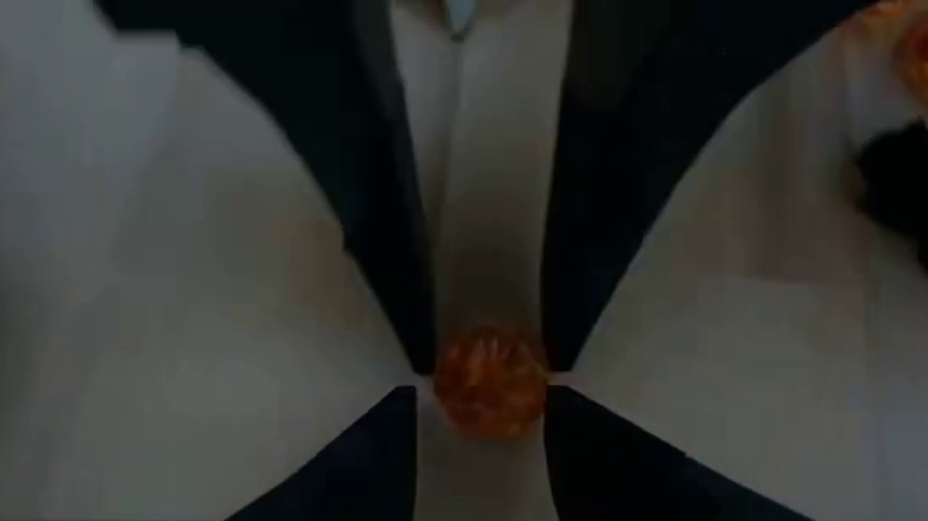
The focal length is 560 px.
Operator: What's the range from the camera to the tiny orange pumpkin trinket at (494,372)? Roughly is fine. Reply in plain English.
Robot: Estimated at 103mm.
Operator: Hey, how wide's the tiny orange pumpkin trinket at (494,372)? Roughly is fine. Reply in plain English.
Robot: Roughly 21mm.
